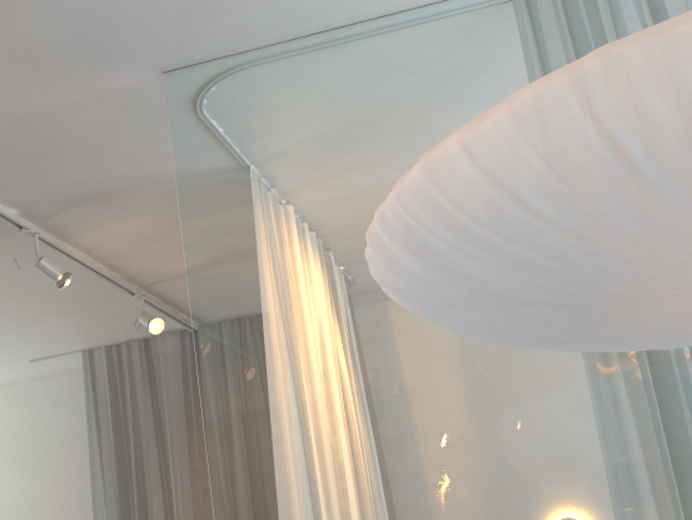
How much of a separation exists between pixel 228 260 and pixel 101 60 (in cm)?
74

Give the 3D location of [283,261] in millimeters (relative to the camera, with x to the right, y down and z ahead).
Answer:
(-186, 4, 3288)

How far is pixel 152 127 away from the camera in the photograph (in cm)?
392

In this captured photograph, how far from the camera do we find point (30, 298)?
18.2 feet

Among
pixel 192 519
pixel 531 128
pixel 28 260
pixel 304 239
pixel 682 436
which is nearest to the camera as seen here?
pixel 531 128

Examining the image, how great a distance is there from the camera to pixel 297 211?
3.32 metres

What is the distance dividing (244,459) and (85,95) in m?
1.33

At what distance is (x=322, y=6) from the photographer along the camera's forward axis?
333 centimetres

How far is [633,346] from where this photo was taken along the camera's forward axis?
82.9 inches

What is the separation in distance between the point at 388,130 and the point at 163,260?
2244mm

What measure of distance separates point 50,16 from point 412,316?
4.39ft

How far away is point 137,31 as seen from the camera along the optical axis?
10.8ft

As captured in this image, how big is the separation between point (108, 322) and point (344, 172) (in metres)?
3.18

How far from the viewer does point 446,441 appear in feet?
9.97

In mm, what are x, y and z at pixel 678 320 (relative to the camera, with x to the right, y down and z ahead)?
(575, 104, 1915)

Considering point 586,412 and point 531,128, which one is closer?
point 531,128

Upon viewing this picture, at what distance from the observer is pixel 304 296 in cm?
324

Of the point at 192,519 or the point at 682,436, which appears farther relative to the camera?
the point at 192,519

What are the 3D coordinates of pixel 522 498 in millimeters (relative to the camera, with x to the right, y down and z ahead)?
(470, 634, 2955)

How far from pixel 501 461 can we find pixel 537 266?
58.8 inches

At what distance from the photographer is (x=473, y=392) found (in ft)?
10.0

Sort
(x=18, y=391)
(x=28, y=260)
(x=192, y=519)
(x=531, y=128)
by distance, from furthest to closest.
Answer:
(x=18, y=391), (x=192, y=519), (x=28, y=260), (x=531, y=128)
